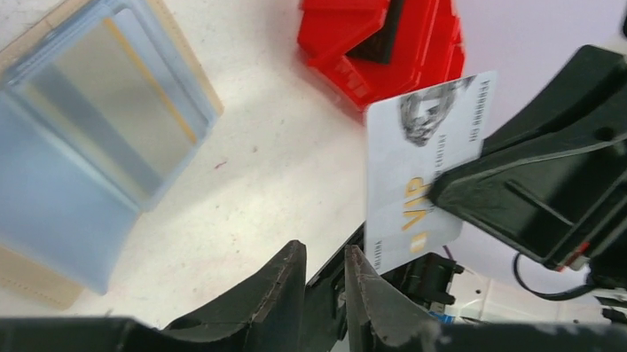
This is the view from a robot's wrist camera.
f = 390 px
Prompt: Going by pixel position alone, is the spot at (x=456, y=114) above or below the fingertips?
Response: Above

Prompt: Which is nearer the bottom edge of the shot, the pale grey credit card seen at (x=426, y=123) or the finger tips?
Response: The finger tips

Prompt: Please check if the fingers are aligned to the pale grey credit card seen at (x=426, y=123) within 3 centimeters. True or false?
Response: False

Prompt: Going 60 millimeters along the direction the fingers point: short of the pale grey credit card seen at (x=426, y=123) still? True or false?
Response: False

